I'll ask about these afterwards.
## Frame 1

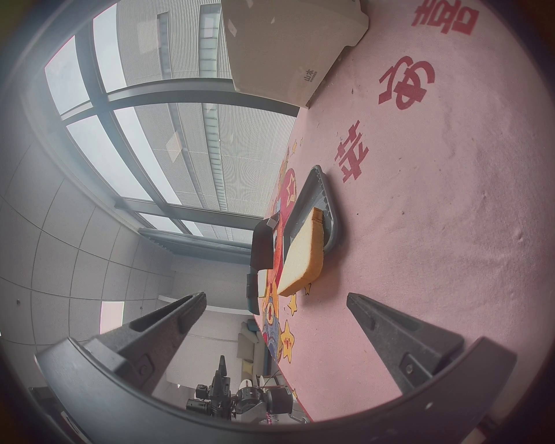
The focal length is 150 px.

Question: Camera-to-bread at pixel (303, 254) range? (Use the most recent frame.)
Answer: roughly 0.13 metres

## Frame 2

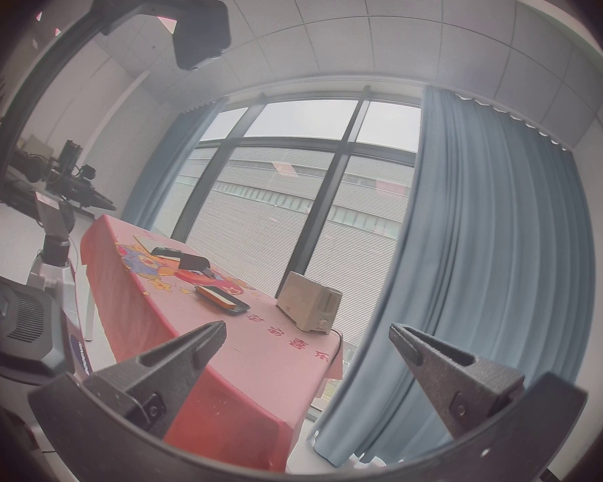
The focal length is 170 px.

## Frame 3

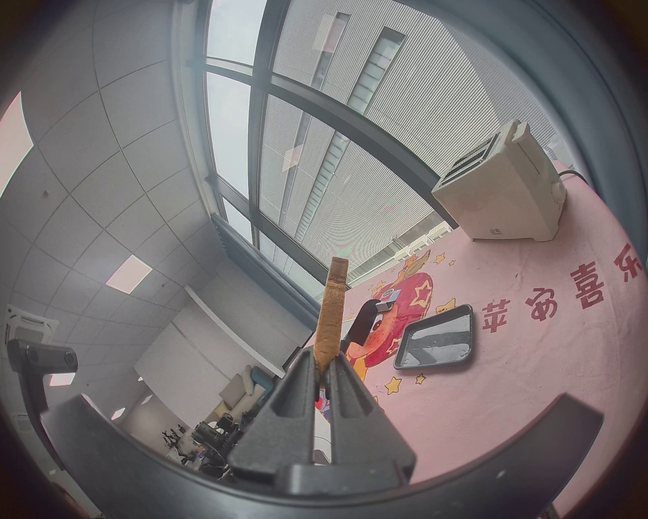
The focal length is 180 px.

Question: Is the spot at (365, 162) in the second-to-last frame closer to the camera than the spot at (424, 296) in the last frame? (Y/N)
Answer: N

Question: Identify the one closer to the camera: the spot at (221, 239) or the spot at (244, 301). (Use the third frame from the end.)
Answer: the spot at (221, 239)

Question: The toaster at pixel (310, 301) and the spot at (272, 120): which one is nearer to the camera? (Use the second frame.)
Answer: the toaster at pixel (310, 301)

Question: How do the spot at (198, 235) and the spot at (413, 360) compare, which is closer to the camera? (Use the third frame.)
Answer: the spot at (413, 360)

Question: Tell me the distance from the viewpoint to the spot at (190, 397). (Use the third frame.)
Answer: roughly 2.76 metres

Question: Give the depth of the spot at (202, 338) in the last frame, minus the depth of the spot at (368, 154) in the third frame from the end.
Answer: 3.30 metres

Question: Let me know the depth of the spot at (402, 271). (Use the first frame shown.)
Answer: roughly 0.06 metres

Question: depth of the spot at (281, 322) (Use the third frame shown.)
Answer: roughly 3.95 metres

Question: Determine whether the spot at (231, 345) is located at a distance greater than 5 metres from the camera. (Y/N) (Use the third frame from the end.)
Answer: N

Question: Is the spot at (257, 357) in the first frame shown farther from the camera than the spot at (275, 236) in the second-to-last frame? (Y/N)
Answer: Y

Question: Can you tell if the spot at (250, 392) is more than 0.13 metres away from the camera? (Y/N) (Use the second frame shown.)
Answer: Y

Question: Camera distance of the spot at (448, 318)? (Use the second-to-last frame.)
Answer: roughly 0.54 metres

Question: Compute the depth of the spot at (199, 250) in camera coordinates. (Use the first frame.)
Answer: roughly 2.65 metres

